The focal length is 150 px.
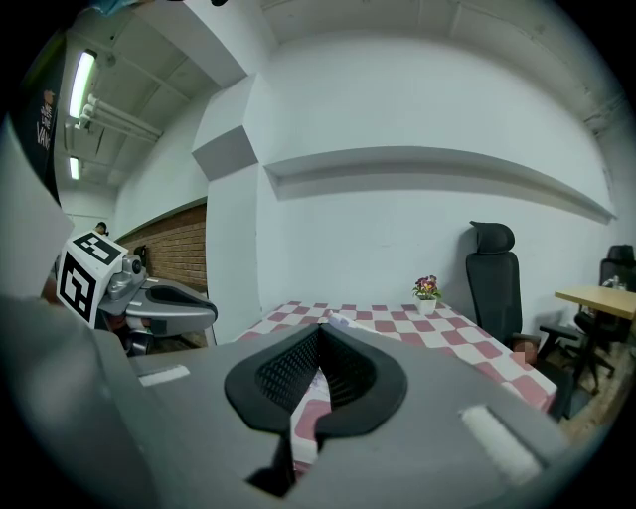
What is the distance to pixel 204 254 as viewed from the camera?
106.8cm

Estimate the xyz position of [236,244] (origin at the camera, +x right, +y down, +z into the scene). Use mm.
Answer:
(-439, -35, 721)

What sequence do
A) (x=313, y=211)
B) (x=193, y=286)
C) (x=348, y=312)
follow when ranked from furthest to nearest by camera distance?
(x=193, y=286) → (x=313, y=211) → (x=348, y=312)

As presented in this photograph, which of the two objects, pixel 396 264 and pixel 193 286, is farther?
pixel 193 286

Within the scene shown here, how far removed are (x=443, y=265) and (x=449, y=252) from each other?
3.13 inches

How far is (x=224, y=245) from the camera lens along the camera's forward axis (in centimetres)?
74.6

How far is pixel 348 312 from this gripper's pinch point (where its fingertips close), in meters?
0.566

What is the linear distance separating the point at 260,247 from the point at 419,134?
93.9 cm

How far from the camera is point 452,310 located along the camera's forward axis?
0.496 metres

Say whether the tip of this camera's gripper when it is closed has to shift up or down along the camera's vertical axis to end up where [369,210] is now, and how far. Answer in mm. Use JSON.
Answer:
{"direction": "up", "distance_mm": 261}

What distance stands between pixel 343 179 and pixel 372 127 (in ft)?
0.984

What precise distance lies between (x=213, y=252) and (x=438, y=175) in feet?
4.405

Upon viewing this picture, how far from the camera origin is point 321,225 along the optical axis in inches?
31.39

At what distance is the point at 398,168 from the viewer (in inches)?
27.26

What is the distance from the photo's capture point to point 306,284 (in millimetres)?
818

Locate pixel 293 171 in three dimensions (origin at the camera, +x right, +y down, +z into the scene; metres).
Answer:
(-0.154, -0.453, 0.793)

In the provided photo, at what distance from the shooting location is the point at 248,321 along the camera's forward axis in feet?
2.321

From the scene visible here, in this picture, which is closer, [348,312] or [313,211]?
[348,312]

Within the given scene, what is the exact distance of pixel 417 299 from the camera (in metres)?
0.540

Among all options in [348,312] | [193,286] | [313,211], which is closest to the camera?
[348,312]

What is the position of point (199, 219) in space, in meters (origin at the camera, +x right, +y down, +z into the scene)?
(-1.044, -0.272, 1.075)

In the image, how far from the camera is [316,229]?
2.638ft

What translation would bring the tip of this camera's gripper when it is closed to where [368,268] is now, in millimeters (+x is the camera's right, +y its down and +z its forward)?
(248, 39, 632)

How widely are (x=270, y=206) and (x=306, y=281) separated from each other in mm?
461

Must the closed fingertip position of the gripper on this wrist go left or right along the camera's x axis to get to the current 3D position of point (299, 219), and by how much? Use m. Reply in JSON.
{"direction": "left", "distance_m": 0.111}

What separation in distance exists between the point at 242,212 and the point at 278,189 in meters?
0.270

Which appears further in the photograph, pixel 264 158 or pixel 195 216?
pixel 195 216
